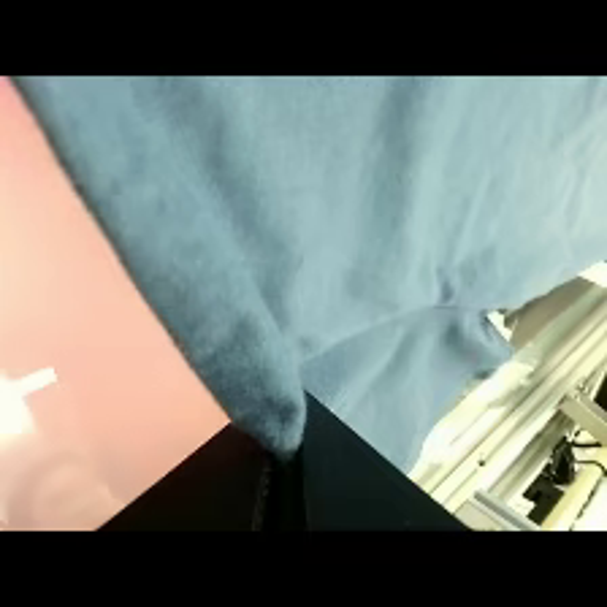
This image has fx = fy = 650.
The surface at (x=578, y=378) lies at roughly 57.8 cm from the camera.
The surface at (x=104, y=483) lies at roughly 16.7 cm from the camera.
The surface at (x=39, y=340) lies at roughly 13.0 cm from the camera.
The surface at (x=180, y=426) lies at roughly 17.7 cm from the camera.
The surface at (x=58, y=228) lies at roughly 12.1 cm from the camera.
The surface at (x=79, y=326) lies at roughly 13.6 cm from the camera.
